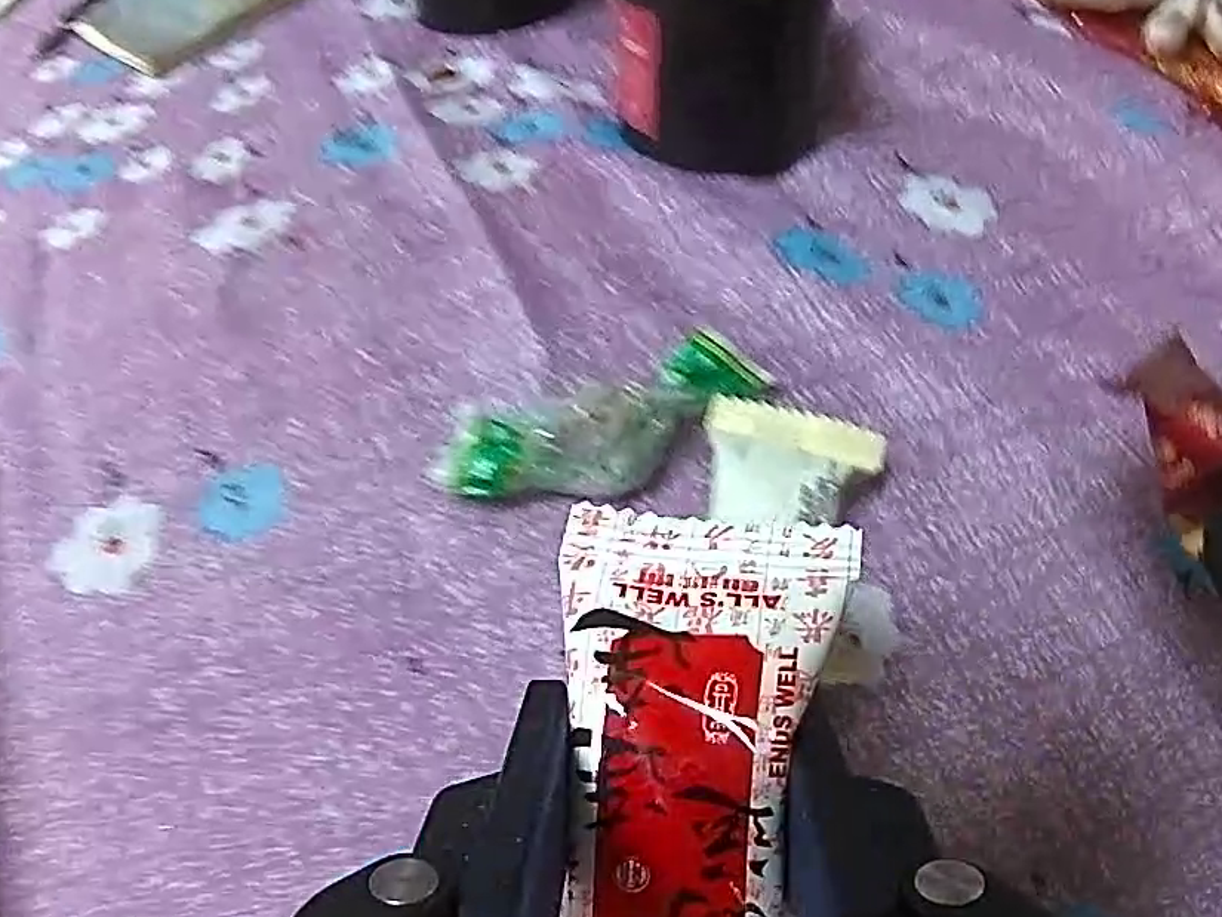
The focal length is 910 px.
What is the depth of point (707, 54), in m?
0.206
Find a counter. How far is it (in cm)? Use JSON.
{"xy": [236, 276], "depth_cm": 20.4}
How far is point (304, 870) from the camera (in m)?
0.135
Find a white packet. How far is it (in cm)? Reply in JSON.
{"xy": [682, 781], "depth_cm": 10.3}
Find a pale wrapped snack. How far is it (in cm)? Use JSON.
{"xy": [785, 464], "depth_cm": 17.3}
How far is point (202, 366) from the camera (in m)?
0.189
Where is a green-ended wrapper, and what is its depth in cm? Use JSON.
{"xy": [600, 424], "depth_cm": 17.2}
